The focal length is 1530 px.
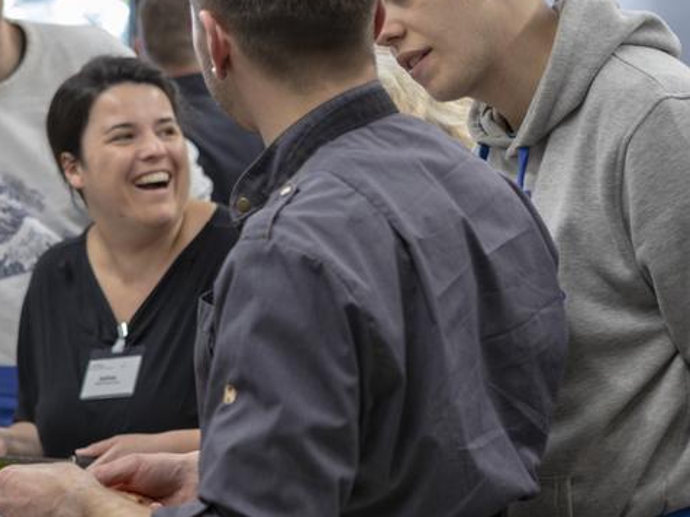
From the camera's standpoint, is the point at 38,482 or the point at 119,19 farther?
the point at 119,19

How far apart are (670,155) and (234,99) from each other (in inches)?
18.4

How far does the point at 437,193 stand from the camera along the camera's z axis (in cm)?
137

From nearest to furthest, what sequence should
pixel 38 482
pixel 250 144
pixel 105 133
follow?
pixel 38 482 → pixel 105 133 → pixel 250 144

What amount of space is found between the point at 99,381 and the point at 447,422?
59.4 inches

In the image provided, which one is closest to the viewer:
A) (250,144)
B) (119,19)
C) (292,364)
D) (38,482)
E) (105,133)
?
(292,364)

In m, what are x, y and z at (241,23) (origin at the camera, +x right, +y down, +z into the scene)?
(-0.09, -0.21, 1.38)

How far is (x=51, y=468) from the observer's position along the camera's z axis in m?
1.44

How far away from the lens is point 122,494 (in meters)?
1.53

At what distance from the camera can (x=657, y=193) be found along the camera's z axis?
62.9 inches

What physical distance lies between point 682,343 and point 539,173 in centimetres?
25

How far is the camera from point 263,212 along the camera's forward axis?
4.26 ft

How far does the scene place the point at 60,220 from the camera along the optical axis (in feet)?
10.5

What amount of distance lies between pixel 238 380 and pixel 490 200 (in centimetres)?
34

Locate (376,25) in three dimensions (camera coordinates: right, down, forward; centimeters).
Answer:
(3, -23, 148)

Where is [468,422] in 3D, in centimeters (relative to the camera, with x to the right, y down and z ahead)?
(11, 14, 135)

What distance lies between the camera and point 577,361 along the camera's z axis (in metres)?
1.69

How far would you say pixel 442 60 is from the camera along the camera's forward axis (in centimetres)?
171

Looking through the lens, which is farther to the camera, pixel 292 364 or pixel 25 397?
pixel 25 397

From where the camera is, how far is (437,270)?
1.33m

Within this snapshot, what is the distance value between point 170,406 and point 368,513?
54.8 inches

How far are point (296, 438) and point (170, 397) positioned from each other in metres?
1.55

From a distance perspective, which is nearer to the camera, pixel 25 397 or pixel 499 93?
pixel 499 93
